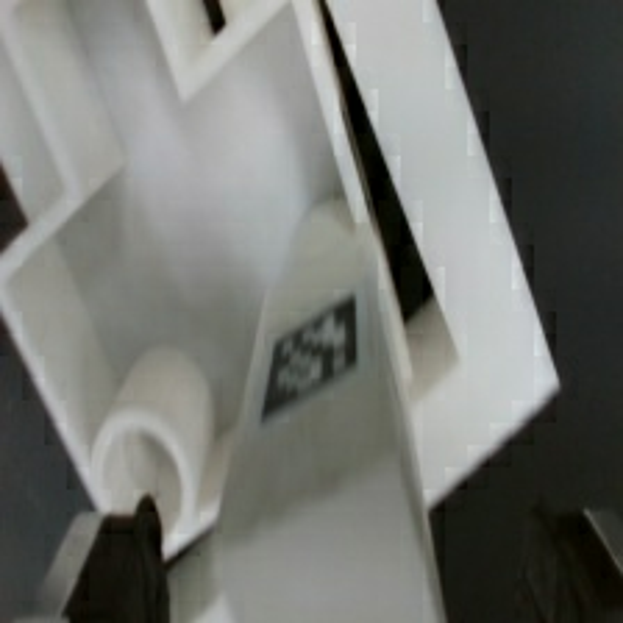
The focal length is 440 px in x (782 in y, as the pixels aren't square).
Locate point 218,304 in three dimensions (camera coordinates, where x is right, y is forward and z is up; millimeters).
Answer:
(-34, 152, 0)

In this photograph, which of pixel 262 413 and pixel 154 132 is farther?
pixel 154 132

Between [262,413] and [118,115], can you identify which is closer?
[262,413]

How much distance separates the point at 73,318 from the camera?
0.483ft

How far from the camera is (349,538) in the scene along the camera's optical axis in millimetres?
65

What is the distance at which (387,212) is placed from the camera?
142 mm

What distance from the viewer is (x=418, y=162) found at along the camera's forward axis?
11.2 centimetres

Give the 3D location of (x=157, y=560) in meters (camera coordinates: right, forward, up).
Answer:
(-0.031, 0.087, -0.028)

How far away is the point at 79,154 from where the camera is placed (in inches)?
4.79

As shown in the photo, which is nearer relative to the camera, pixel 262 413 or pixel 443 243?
pixel 262 413

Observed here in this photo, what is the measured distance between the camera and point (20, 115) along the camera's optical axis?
4.90 inches

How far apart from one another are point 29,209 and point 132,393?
42mm

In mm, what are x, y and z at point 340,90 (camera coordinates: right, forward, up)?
(7, 132, 37)

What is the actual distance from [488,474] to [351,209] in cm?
9.0

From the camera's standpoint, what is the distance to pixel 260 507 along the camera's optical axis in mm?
69

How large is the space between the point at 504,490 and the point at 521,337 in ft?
0.199

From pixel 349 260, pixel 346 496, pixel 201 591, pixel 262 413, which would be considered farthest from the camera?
pixel 201 591

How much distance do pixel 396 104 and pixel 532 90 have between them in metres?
0.053

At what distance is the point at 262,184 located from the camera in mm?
142

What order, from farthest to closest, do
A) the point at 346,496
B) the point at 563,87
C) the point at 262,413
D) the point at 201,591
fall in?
1. the point at 201,591
2. the point at 563,87
3. the point at 262,413
4. the point at 346,496

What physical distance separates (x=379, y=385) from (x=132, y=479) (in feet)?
0.359

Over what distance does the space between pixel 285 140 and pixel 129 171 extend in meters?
0.051

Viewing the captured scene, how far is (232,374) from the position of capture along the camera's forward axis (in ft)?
0.517
